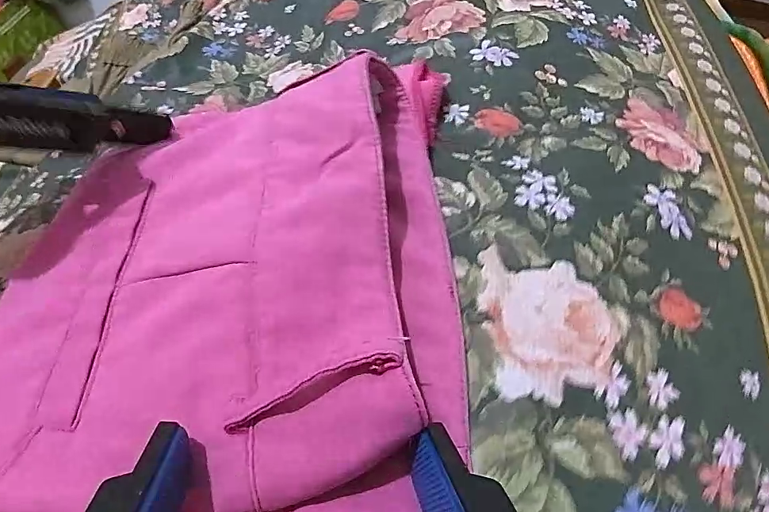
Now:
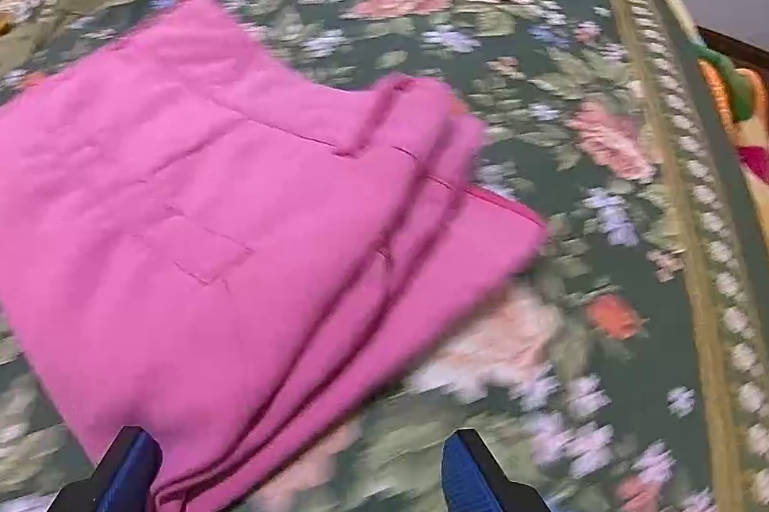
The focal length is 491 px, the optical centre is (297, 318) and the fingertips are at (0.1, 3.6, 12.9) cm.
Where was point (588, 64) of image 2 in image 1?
[626, 60]
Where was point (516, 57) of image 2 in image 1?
[557, 64]
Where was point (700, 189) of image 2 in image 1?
[748, 170]
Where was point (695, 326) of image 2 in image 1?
[759, 309]
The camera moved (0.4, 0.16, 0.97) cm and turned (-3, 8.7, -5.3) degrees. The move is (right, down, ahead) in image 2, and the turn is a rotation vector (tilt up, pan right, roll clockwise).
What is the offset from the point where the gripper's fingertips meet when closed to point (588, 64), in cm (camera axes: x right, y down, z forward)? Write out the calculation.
Match in image 1: (626, 60)
Lens distortion: too large to triangulate
Depth by eye ~ 22.3 cm
Right of the camera ~ 17.2 cm
Down from the camera ~ -15.0 cm
From the fingertips = (right, down, depth) - fingertips = (17.2, -15.0, 22.3) - (0.1, 3.6, 12.9) = (17.1, -18.6, 9.4) cm
Between the fingers? no
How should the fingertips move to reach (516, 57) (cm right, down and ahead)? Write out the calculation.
Match in image 1: (557, 64)
Lens distortion: too large to triangulate
Depth by eye ~ 22.5 cm
Right of the camera ~ 12.2 cm
Down from the camera ~ -14.5 cm
From the fingertips = (right, down, depth) - fingertips = (12.2, -14.5, 22.5) - (0.1, 3.6, 12.9) = (12.1, -18.1, 9.6) cm
Between the fingers? no
